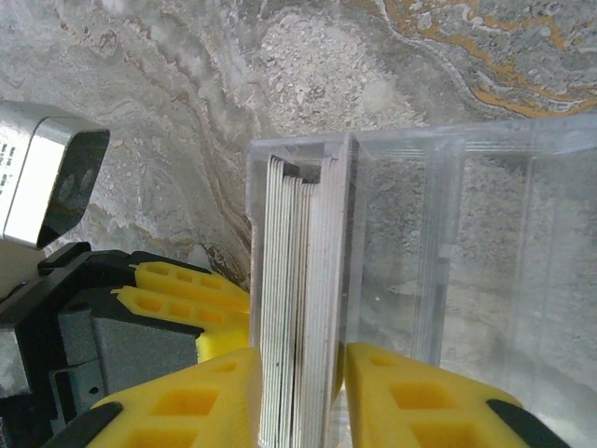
Could you estimate how far the surface at (559, 323) is from the camera, in centimetres?
11.1
Could you estimate how far the surface at (453, 242) is from the camera, in centimetres?
12.7
Could you estimate how far the surface at (494, 106) is from the camera, in centimetres?
11.7
Could you estimate how far the surface at (246, 149) is from the camera, in centimetres?
17.0
Could you estimate how far the surface at (343, 350) is from the camera, in centimetres?
9.4
Could you estimate how far the surface at (299, 282) is from the camera, in centimetres?
9.5
